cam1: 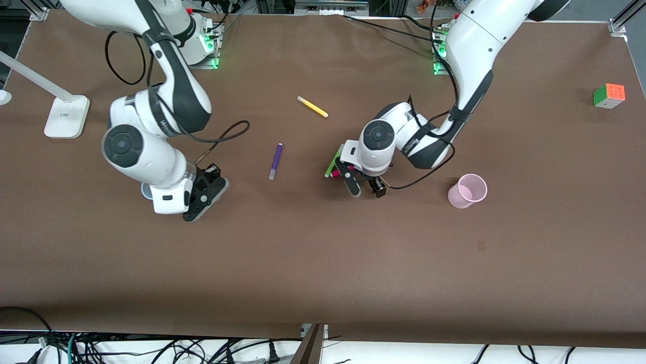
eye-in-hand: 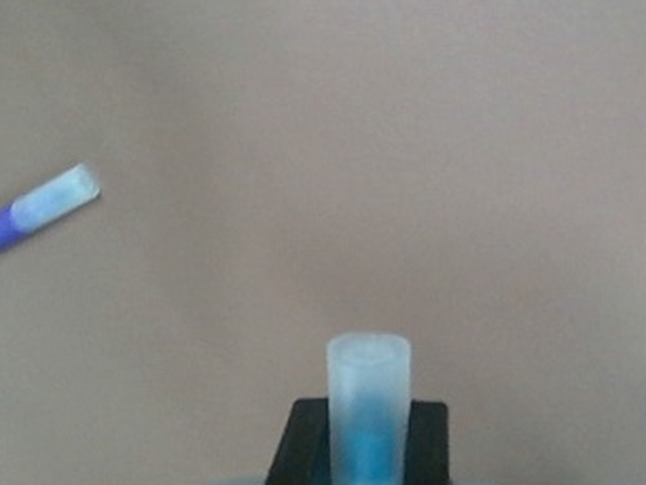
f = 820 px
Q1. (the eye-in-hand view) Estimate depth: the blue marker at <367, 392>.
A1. 15.2 centimetres

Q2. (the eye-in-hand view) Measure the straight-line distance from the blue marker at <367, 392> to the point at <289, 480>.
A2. 2.3 centimetres

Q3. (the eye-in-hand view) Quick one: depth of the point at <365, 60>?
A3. 34.1 centimetres

